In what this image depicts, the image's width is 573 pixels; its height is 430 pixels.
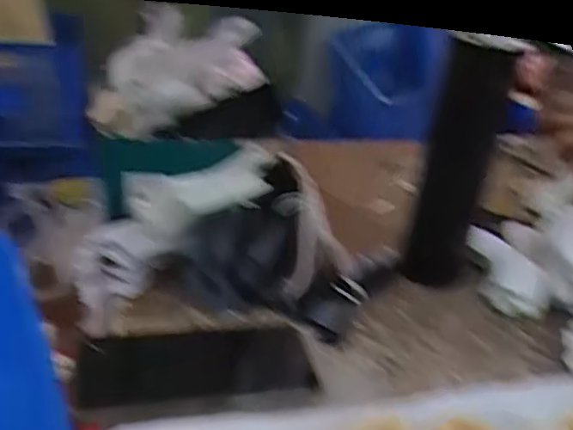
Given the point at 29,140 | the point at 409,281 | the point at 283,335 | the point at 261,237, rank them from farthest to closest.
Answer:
the point at 29,140 → the point at 409,281 → the point at 261,237 → the point at 283,335

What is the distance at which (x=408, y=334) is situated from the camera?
501 mm

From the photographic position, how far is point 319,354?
447 mm

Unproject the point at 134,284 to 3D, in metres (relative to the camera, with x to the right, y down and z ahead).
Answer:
(-0.129, 0.059, 0.512)

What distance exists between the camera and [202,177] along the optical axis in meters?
0.54

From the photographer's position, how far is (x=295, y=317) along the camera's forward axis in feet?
1.62

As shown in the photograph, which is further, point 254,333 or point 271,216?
point 271,216

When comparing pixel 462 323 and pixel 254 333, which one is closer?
pixel 254 333

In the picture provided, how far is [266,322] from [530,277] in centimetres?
25.6

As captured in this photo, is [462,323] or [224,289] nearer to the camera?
[224,289]

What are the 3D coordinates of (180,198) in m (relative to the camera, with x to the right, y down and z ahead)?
(-0.091, -0.014, 0.518)

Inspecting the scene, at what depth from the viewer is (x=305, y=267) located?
1.659ft

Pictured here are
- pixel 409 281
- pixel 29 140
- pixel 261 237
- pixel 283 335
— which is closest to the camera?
pixel 283 335

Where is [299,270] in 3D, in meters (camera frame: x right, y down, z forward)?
(0.011, 0.046, 0.504)

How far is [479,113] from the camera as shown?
1.738 ft

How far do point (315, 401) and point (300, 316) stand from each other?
101 mm

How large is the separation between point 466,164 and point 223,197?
226 millimetres

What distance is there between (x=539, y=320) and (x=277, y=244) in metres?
0.24

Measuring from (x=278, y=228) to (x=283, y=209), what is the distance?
0.02m

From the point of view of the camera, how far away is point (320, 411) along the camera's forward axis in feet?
1.29

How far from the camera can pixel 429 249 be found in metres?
0.59

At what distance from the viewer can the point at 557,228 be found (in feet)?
1.99

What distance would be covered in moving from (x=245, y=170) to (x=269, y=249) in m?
0.09
